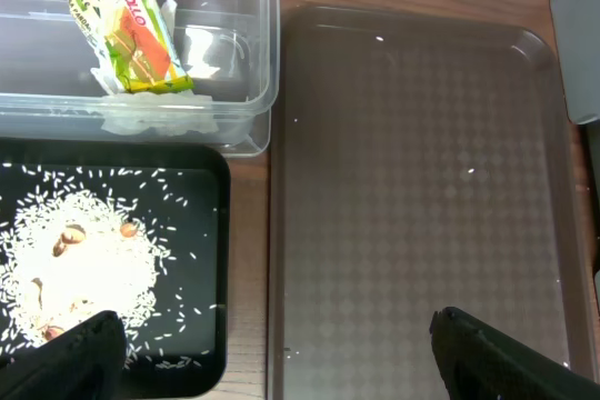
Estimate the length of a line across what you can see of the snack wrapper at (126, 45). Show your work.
Actual size ≈ 5.6 cm
Edges: (97, 56), (167, 31)
Apparent size = sqrt((167 - 97)^2 + (56 - 31)^2) = 74 px
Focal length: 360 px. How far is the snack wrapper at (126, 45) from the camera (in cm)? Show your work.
Distance = focal length * actual size / apparent size = 360 * 5.6 / 74 = 27.2 cm
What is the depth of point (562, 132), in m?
0.370
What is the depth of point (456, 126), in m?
0.360
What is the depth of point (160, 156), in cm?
30.5
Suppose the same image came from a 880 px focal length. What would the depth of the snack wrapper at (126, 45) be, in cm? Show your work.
Distance = focal length * actual size / apparent size = 880 * 5.6 / 74 = 66.6 cm
